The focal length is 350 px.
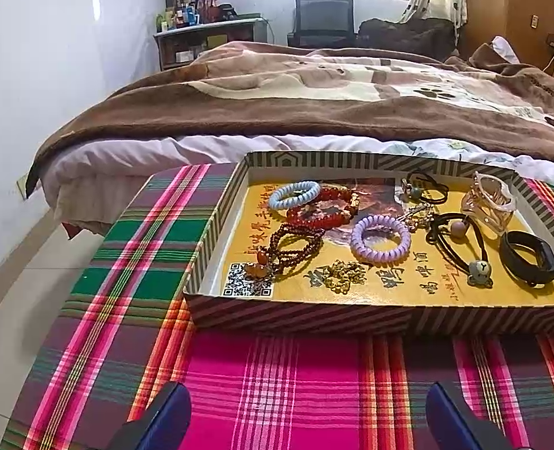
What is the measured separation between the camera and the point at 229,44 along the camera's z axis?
67.20 inches

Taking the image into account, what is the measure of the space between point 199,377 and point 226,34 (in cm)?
260.2

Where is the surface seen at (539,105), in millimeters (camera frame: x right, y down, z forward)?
(1056, -561, 1117)

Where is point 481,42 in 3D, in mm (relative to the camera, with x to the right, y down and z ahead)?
(1290, -1300, 1845)

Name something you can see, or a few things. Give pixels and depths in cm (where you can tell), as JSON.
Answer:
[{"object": "black band", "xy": [529, 258]}, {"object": "clear bangle", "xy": [490, 200]}, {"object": "purple coil band", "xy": [381, 237]}, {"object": "striped shallow box", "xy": [390, 318], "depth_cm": 20.6}, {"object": "light blue coil band", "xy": [295, 194]}, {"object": "brown blanket", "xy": [344, 105], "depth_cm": 81.5}]

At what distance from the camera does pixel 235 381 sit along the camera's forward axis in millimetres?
200

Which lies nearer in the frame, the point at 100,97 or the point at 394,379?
the point at 394,379

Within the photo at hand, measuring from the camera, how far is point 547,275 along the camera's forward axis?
23.3cm

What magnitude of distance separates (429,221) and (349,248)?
9.0 centimetres

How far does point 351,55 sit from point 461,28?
1.228 metres

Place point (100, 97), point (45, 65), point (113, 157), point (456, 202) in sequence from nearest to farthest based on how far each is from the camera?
1. point (456, 202)
2. point (113, 157)
3. point (45, 65)
4. point (100, 97)

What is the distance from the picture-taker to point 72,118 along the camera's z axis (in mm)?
1486

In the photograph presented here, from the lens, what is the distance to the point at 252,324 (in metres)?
0.225

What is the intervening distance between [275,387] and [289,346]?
1.28 inches

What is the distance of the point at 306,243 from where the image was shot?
0.996 feet

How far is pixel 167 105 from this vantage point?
0.785 meters

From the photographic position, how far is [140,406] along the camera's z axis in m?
0.187

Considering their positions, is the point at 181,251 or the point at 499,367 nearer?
the point at 499,367
